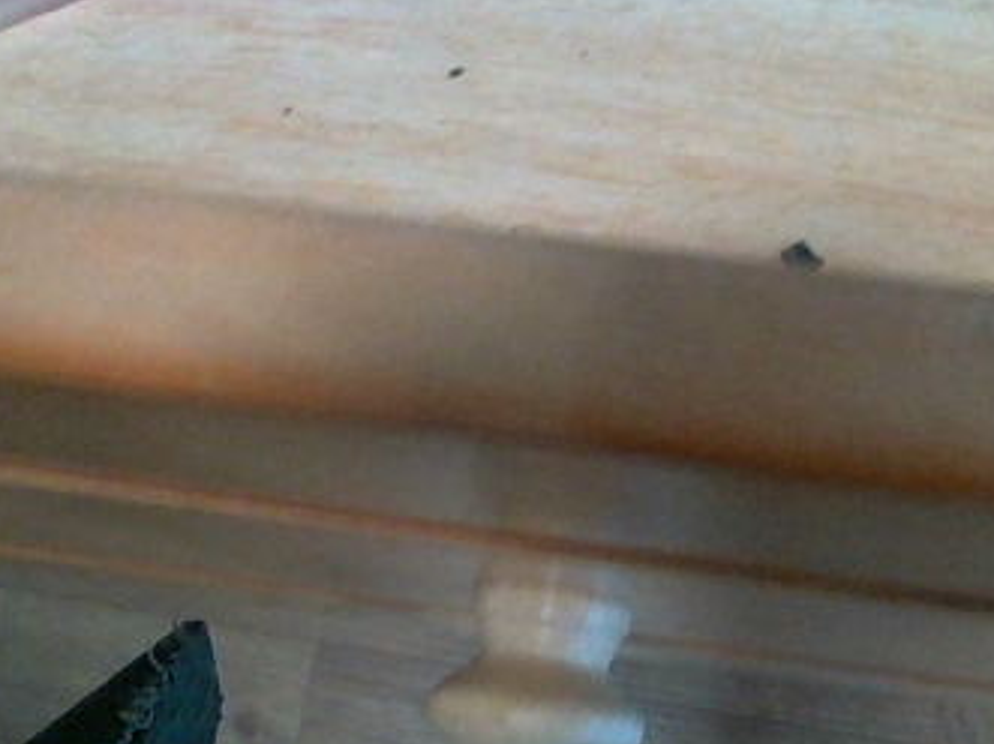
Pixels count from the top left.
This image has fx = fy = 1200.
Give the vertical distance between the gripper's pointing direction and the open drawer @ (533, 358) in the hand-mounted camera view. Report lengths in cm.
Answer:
3.4 cm up.
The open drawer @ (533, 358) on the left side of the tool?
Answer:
Yes.
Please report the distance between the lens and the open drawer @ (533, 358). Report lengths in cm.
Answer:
7.5 cm.
